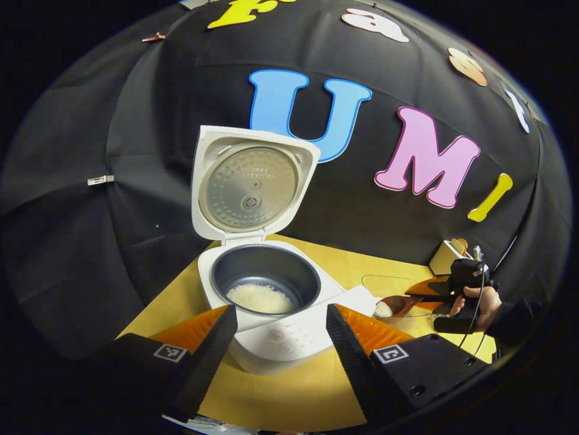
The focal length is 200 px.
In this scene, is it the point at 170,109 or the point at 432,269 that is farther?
the point at 432,269

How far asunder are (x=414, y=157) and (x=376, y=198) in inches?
7.64

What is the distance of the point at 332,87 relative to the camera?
391 millimetres

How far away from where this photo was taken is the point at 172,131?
1.644 ft

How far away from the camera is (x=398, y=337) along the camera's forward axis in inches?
3.03

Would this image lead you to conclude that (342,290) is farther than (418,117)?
No

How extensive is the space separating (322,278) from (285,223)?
0.170 metres

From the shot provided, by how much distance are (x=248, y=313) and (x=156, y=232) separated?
61.3 centimetres

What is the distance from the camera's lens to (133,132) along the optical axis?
42.3 cm

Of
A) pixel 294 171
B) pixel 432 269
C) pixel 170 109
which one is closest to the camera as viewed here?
pixel 294 171

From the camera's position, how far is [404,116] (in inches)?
15.59

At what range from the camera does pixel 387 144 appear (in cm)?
45.9

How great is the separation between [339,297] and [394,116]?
520 millimetres

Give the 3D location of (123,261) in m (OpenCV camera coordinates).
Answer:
(-0.614, 0.180, 0.505)

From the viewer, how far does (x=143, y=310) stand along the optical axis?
0.284 meters

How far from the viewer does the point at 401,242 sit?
0.660m

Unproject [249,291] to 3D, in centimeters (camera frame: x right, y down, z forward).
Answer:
(-8.7, 18.7, 39.7)
